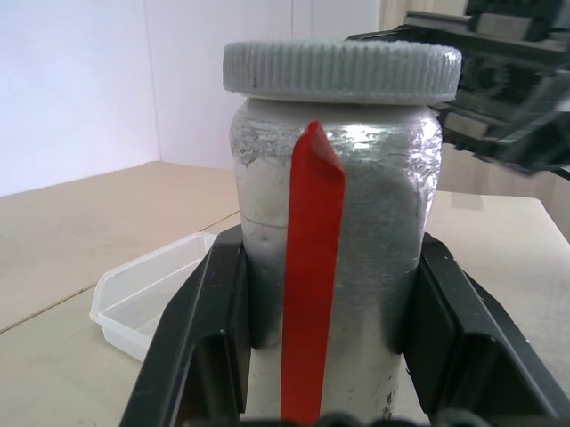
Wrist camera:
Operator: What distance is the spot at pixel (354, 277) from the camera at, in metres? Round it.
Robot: 0.07m from the camera.
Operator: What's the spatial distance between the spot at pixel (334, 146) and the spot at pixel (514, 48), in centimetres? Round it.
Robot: I get 10cm.
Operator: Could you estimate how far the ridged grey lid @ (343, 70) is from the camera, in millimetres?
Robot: That's 57mm.
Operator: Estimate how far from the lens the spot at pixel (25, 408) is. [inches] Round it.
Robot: Its depth is about 7in.
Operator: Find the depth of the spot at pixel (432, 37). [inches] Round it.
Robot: Roughly 5in from the viewpoint.
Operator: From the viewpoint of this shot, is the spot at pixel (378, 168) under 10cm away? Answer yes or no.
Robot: yes
